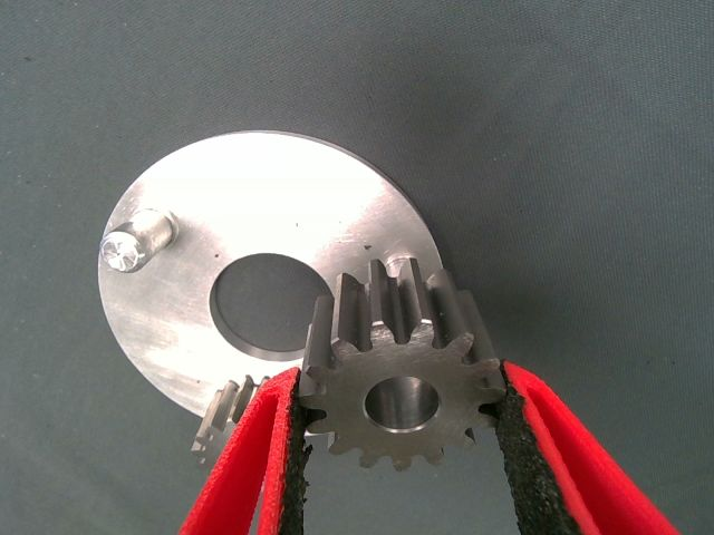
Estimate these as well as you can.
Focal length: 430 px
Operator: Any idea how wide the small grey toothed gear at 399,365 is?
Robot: Roughly 3.9 centimeters.
